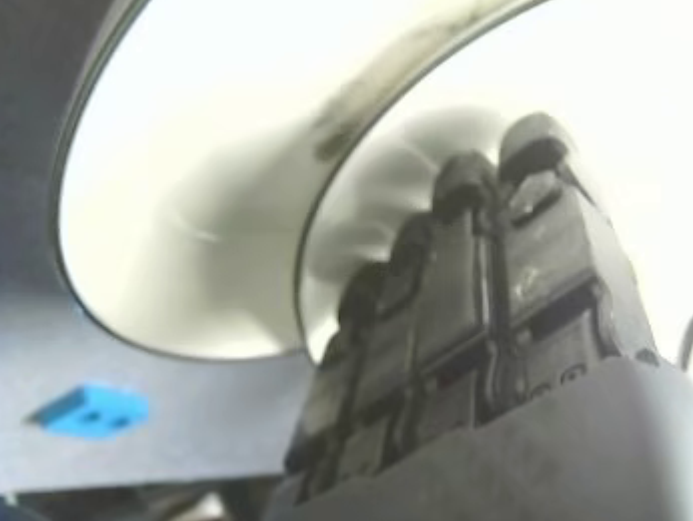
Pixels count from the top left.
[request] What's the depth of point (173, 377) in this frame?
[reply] About 28 centimetres
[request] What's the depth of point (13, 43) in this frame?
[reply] About 12 centimetres
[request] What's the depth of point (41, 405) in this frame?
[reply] About 24 centimetres
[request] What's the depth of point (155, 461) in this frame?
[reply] About 36 centimetres
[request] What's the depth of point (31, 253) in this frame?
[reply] About 17 centimetres
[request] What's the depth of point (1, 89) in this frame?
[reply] About 13 centimetres
